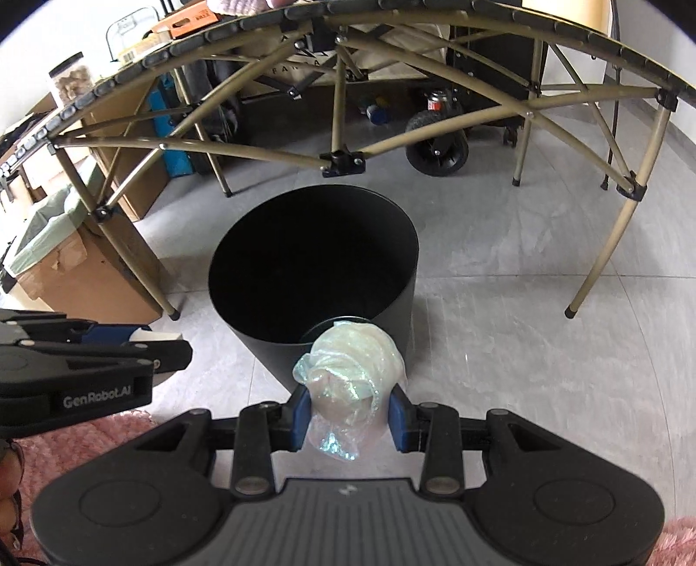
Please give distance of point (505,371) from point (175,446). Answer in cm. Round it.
53cm
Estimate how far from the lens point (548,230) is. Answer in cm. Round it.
66cm.
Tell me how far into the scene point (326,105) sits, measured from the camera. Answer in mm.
Somewhere near 1174mm.
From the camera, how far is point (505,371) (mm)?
That's 502mm.
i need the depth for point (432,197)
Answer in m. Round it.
Looks like 0.76m.
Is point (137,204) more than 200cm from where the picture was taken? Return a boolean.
false
